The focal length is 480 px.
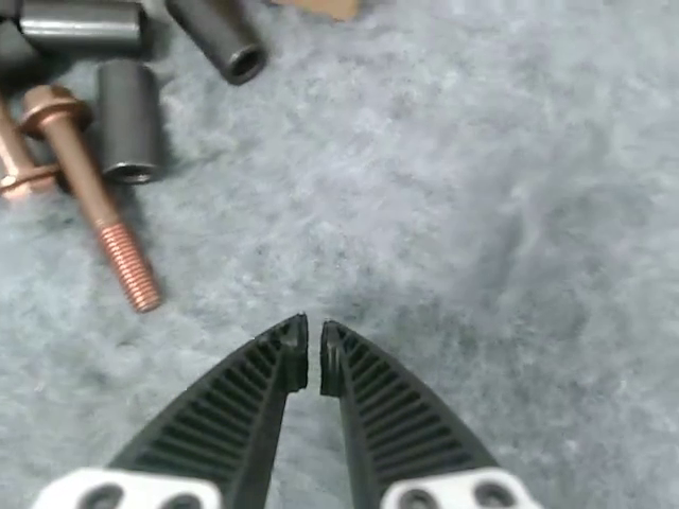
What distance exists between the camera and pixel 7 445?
0.461ft

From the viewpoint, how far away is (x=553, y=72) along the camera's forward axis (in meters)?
0.188

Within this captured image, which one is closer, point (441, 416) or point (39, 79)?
point (441, 416)

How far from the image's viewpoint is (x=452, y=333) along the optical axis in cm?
16.0

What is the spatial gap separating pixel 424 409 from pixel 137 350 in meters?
0.098

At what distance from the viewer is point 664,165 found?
0.596 feet

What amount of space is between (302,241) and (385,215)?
3.0 centimetres

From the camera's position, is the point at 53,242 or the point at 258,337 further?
the point at 53,242

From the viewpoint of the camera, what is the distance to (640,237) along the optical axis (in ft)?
0.570

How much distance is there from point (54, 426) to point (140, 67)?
11.7cm

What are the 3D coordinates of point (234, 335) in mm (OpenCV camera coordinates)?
(-37, 26, 154)

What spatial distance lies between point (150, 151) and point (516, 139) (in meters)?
0.129

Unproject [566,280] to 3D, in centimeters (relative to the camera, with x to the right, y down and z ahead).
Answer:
(7.5, 0.9, 16.7)

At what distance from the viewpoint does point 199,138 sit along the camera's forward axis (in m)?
0.168

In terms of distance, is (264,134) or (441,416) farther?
(264,134)

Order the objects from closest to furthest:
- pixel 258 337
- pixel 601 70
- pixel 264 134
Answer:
pixel 258 337, pixel 264 134, pixel 601 70

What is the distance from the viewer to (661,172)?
181mm

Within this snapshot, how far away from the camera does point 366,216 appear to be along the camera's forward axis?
0.549 ft

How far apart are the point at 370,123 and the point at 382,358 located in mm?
97

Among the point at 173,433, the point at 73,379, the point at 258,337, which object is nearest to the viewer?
the point at 173,433

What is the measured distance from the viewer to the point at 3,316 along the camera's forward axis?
0.148 meters

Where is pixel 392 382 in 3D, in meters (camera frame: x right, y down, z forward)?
(0.009, 0.028, 0.104)

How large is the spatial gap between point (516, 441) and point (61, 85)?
0.637 feet
